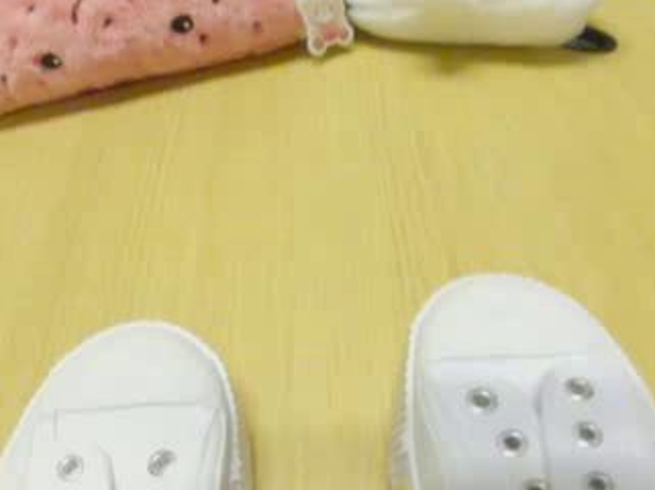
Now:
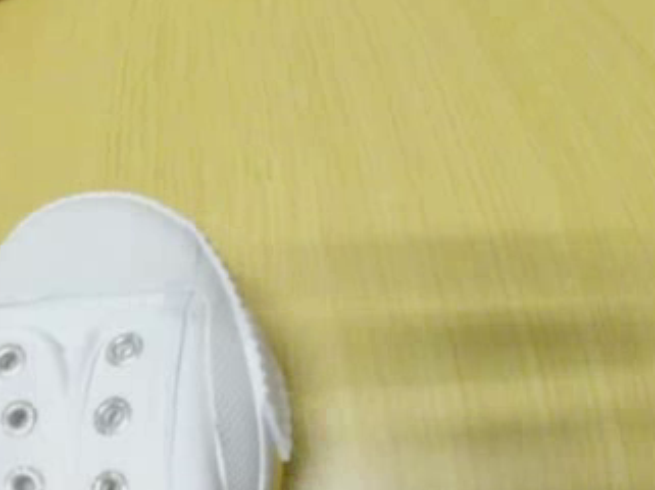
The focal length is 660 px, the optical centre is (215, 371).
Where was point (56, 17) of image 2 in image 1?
[290, 103]
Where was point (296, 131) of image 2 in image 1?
[575, 237]
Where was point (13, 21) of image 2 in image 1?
[245, 99]
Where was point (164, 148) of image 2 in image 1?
[462, 235]
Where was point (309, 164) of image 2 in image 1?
[592, 265]
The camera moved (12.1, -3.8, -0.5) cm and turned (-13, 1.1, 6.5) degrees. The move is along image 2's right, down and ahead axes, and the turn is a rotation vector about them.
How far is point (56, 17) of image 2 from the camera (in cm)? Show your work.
Match in image 1: (290, 103)
Lens distortion: too large to triangulate
Depth ≈ 34.0 cm
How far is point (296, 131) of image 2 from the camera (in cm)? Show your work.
Match in image 1: (575, 237)
Lens distortion: too large to triangulate
Depth ≈ 25.9 cm
